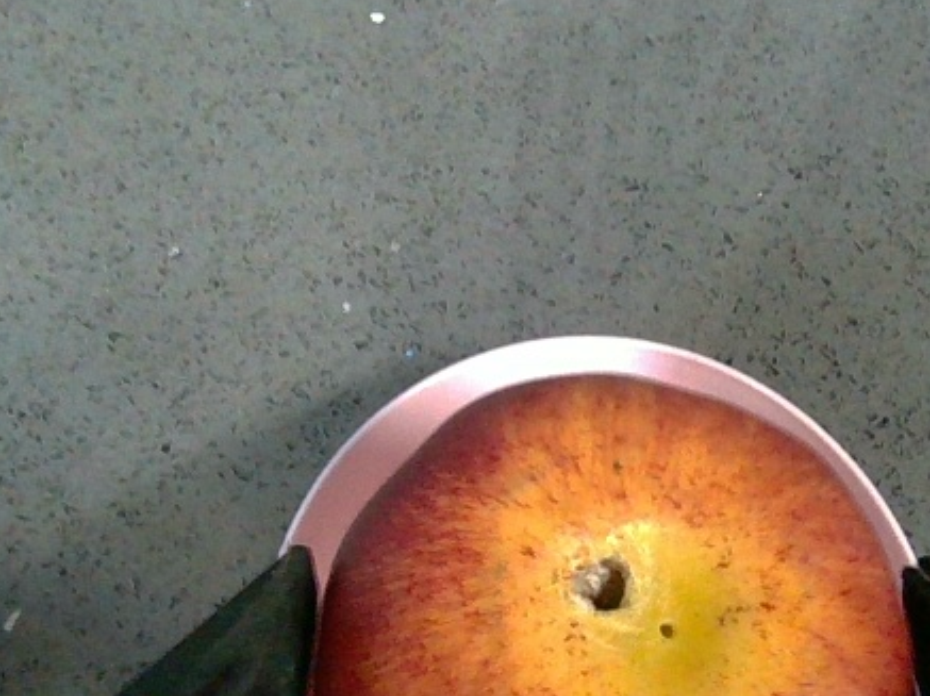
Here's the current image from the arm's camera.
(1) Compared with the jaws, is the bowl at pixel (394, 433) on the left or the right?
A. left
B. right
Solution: A
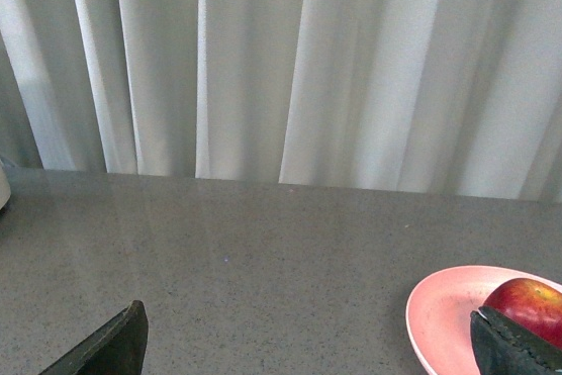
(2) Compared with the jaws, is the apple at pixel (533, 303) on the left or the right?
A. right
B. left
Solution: A
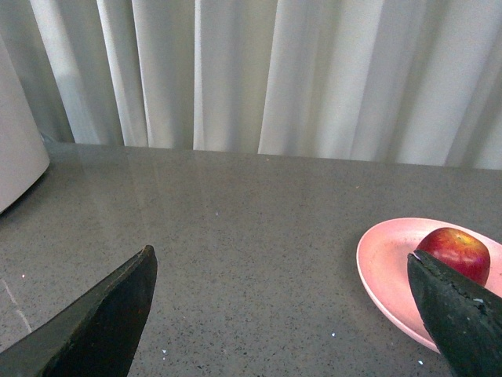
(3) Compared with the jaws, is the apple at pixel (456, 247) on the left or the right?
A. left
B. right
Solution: B
